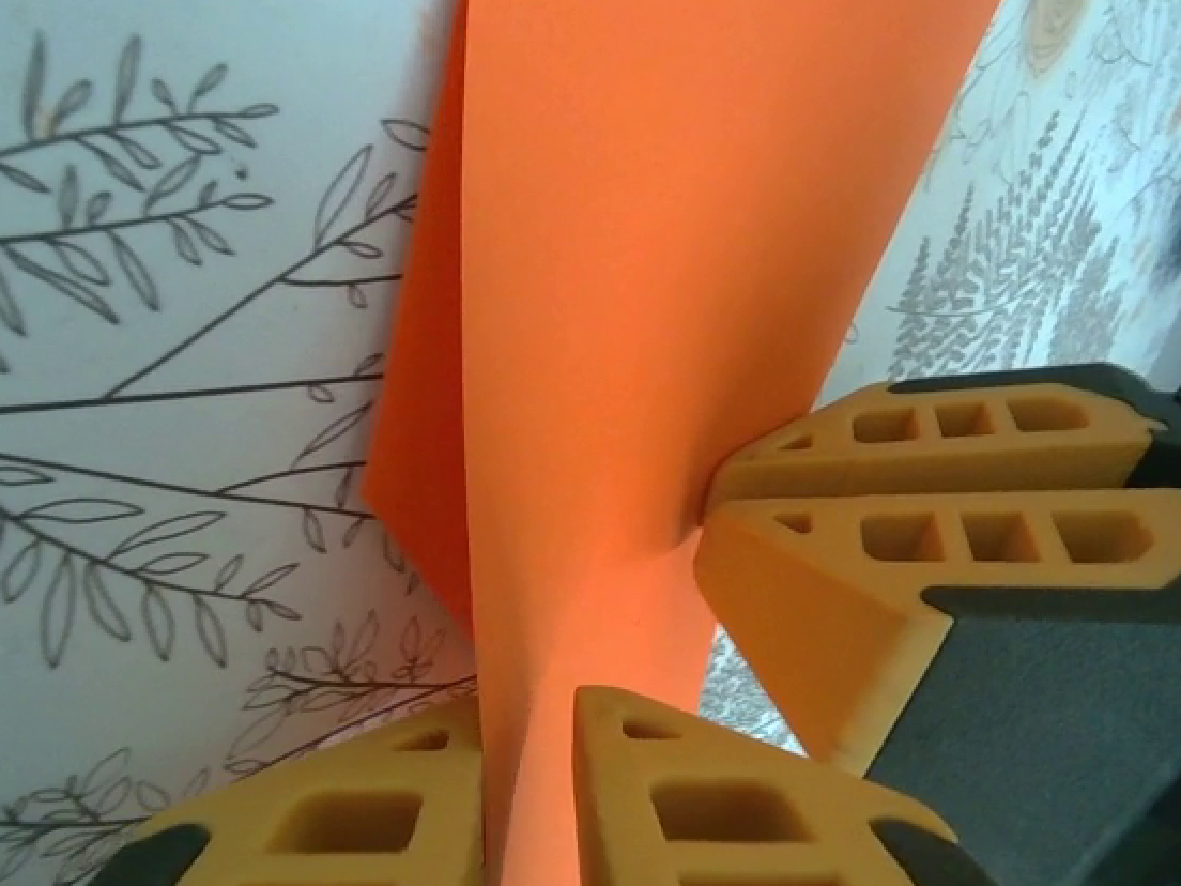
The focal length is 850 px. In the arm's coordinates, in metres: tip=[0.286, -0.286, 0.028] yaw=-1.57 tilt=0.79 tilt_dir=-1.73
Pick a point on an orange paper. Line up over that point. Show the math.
Orange paper: at (707, 95)
Where the gripper would land: (494, 697)
Gap right in the picture ≈ 0.043 m
Gap up in the picture ≈ 0.059 m
Picture right, in the arm's axes = (cos(yaw), sin(yaw)) = (cos(-1.57), sin(-1.57)) = (0.001, -1.000)
Picture up, in the arm's axes = (-sin(yaw), cos(yaw)) = (1.000, 0.001)
Move = gap right · picture right + gap up · picture up = 0.043 · (0.001, -1.000) + 0.059 · (1.000, 0.001) = (0.059, -0.043) m
Target = tip + move = (0.286, -0.286) + (0.059, -0.043) = (0.345, -0.329) m
Length of the move = √(0.059² + (-0.043)²) = 0.073 m
Already lined up (within 0.02 m)? 0.073 ≥ 0.02, so no
